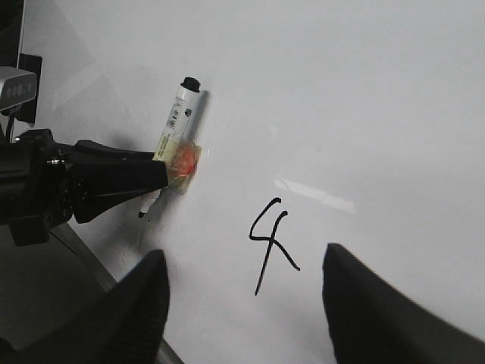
finger-to-whiteboard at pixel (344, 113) gap (inches) = 5.1
distance from fingertips to the marker (inches) = 8.0
